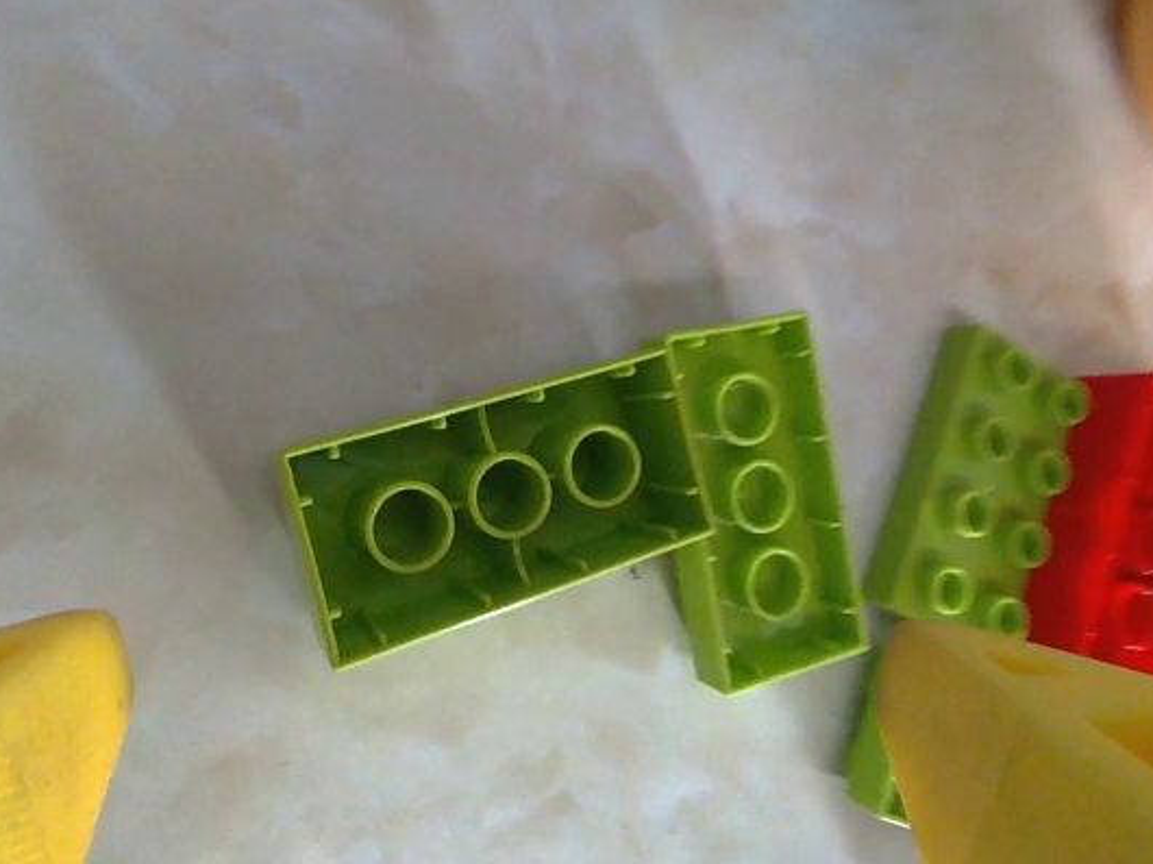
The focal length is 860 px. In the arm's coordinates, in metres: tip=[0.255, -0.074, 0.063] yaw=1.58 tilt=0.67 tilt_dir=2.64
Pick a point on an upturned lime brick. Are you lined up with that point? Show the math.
Upturned lime brick: at (507, 516)
Where the gripper would land, going straight down: (421, 608)
Gap right in the image ~ 0.014 m
Gap up in the image ~ 0.013 m
Image right, in the arm's axes = (cos(yaw), sin(yaw)) = (cos(1.58), sin(1.58)) = (-0.009, 1.000)
Image up, in the arm's axes = (-sin(yaw), cos(yaw)) = (-1.000, -0.009)
Move = gap right * image right + gap up * image up = 0.014 * (-0.009, 1.000) + 0.013 * (-1.000, -0.009) = (-0.013, 0.014) m
New position = tip + move = (0.255, -0.074) + (-0.013, 0.014) = (0.242, -0.060) m
Length of the move = sqrt((-0.013)**2 + 0.014**2) = 0.019 m
Lined up (within 0.02 m)? 0.019 < 0.02, so yes
